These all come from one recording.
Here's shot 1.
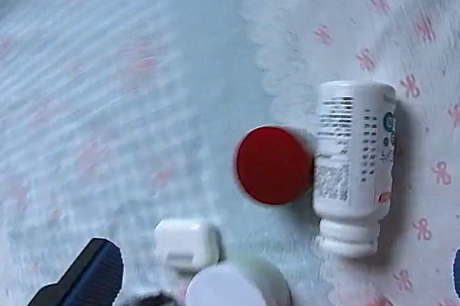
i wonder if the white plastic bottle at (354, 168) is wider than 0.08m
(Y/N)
N
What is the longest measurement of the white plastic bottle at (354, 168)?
About 0.109m
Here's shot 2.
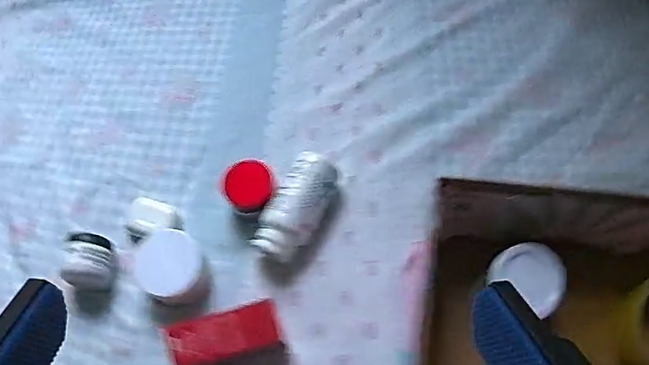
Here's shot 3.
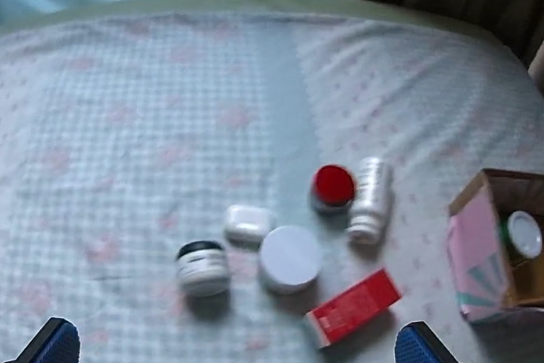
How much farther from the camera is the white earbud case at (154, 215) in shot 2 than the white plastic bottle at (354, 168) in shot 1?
0.269m
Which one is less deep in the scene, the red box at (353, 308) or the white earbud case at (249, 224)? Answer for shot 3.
The red box
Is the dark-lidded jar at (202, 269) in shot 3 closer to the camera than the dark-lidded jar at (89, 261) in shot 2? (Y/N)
Y
